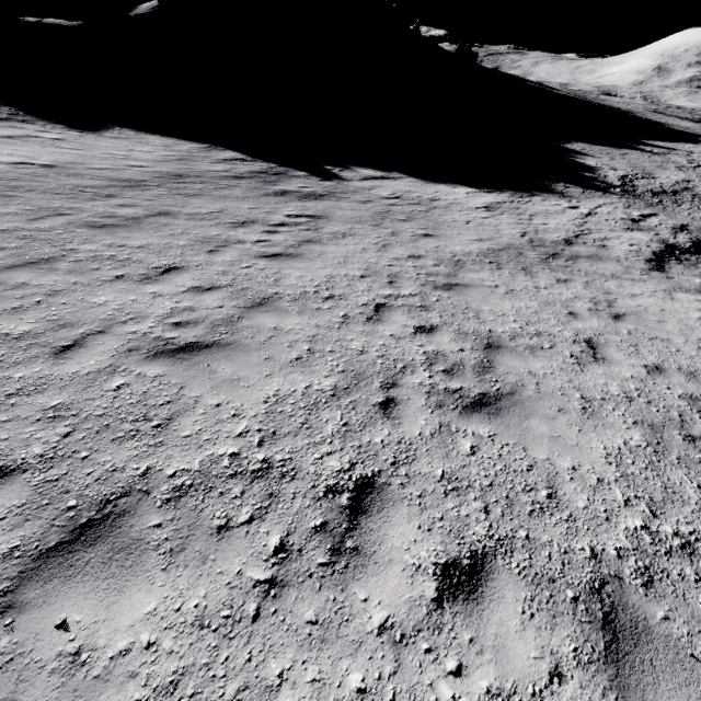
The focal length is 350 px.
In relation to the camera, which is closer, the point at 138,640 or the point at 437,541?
the point at 138,640

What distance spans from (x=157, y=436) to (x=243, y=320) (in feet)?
8.29

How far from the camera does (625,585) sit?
9.70 ft

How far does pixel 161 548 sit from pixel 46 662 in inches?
30.7

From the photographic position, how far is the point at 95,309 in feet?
17.4

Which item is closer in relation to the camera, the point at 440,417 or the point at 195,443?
the point at 195,443

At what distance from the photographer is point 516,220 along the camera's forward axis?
47.6 feet

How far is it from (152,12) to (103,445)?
4299 cm

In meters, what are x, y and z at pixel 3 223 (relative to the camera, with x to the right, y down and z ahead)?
(-7.45, -2.72, 7.53)

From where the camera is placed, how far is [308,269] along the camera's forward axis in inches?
310

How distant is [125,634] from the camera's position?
88.3 inches

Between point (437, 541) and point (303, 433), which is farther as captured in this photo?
point (303, 433)

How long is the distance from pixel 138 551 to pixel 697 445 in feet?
21.4

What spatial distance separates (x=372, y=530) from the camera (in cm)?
305

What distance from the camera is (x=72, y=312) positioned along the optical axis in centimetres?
515

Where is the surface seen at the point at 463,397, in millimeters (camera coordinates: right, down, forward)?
(1558, 640, 4816)

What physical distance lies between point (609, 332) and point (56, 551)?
30.1ft

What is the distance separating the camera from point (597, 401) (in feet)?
17.0

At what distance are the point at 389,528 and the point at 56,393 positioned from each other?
3789mm

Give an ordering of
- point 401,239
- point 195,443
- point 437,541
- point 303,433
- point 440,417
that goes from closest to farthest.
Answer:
point 437,541 → point 195,443 → point 303,433 → point 440,417 → point 401,239

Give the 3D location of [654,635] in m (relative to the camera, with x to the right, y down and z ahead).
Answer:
(2.31, 2.17, 2.67)

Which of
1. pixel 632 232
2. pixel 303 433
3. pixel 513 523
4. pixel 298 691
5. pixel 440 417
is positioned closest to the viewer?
pixel 298 691

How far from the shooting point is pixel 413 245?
34.9ft
